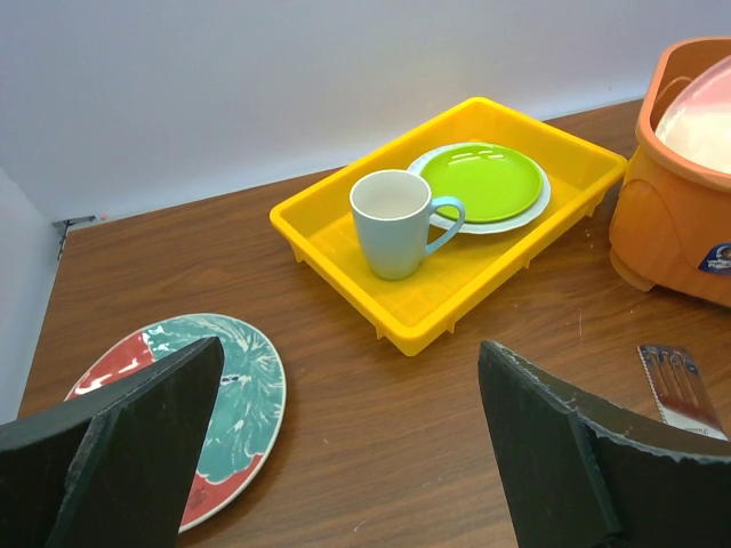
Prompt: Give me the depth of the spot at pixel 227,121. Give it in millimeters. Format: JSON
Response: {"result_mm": 614}

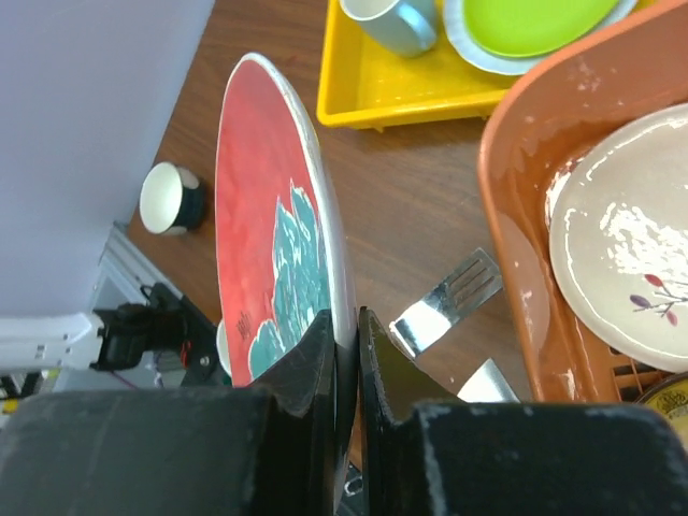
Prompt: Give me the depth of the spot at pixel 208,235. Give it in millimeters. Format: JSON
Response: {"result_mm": 679}

